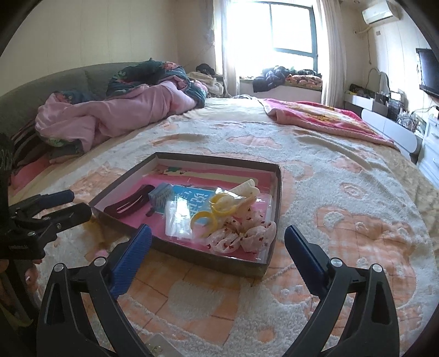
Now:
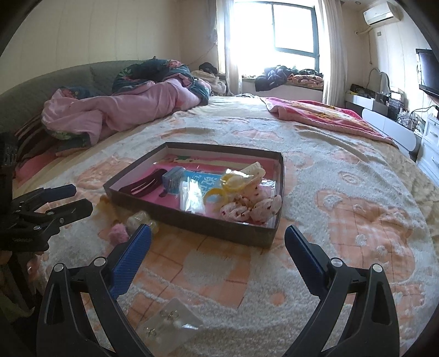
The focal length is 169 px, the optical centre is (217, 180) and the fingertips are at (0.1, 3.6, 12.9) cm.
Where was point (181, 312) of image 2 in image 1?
[164, 347]
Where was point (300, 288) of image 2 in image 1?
[291, 324]
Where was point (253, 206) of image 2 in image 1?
[245, 232]
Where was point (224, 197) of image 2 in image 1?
[213, 222]
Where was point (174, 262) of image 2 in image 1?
[159, 293]
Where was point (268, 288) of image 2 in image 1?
[256, 325]
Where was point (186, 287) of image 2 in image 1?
[170, 321]
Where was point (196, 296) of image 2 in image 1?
[180, 331]
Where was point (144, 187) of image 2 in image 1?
[130, 205]
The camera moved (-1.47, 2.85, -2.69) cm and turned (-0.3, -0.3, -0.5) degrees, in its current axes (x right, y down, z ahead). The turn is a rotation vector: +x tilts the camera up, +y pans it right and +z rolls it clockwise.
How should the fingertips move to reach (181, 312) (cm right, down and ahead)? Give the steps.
In image 1: (164, 347)
Lens distortion: too large to triangulate
Depth by eye ≈ 11.2 cm
Right of the camera ≈ -3.2 cm
Down from the camera ≈ 11.6 cm
From the fingertips = (right, down, depth) - fingertips = (-3.2, 11.6, 11.2) - (0.1, 3.6, 12.9) = (-3.3, 8.0, -1.7) cm
If I closed now, would that point be between the fingertips? no
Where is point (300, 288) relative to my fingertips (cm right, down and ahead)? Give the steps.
In image 1: (291, 324)
Lens distortion: too large to triangulate
Depth by eye ≈ 13.5 cm
Right of the camera ≈ 8.7 cm
Down from the camera ≈ 11.4 cm
From the fingertips = (right, down, depth) - fingertips = (8.7, 11.4, 13.5) - (0.1, 3.6, 12.9) = (8.6, 7.8, 0.6) cm
If I closed now, would that point be between the fingertips? no
